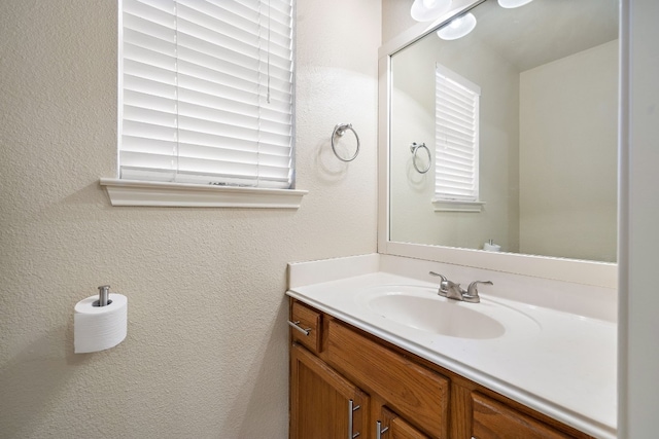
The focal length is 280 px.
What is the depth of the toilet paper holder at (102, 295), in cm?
73.2
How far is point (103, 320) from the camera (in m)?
0.678
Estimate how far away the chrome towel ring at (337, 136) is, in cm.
126.9
